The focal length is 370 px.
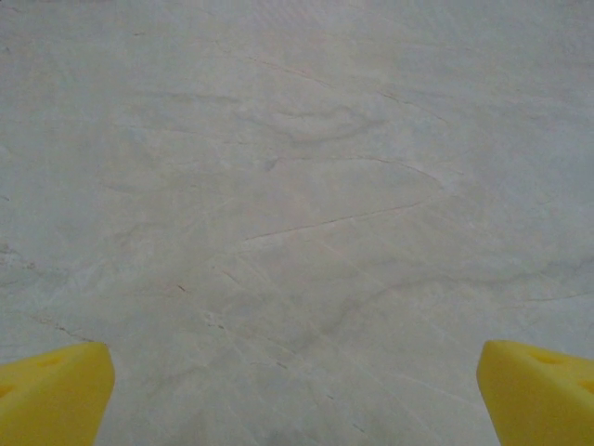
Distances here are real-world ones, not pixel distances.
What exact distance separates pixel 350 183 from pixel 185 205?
0.09 meters

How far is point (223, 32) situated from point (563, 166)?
265 millimetres

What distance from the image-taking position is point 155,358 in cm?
15.7

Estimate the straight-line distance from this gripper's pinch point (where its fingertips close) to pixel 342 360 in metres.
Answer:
0.07

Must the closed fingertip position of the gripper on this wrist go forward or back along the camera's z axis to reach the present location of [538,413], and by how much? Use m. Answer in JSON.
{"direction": "back", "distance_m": 0.020}

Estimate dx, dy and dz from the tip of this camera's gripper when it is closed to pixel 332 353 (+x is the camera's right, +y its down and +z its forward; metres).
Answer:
(0.017, 0.022, 0.067)

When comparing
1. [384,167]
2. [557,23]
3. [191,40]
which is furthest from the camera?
[557,23]

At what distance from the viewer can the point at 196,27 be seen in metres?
0.30

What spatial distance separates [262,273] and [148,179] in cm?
9.0

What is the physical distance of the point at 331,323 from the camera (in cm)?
16.7

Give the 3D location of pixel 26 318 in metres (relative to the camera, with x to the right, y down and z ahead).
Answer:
(-0.121, 0.043, 0.165)

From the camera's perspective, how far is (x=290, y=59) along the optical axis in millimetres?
278

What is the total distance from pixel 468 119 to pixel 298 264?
0.16 m

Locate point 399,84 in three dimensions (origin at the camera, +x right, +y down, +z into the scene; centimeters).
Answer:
(7.9, -10.2, 26.4)

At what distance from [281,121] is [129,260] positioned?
12.8 centimetres

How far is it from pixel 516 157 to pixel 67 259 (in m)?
0.27

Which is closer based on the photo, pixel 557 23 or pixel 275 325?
pixel 275 325

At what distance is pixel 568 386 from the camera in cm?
6.7

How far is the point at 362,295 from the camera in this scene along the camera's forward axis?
175 millimetres

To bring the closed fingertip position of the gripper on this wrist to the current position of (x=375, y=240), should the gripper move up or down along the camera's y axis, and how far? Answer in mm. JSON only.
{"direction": "up", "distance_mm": 27}

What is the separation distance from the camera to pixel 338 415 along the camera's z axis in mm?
146

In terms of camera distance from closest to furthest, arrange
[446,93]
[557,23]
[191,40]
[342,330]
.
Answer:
[342,330] → [446,93] → [191,40] → [557,23]

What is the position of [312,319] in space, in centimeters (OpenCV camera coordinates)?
(0.9, 4.4, 16.8)

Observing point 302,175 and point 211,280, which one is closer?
point 211,280

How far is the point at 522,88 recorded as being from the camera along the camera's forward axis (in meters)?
0.27

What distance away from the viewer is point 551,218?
202 mm

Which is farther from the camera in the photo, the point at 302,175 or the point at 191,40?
the point at 191,40
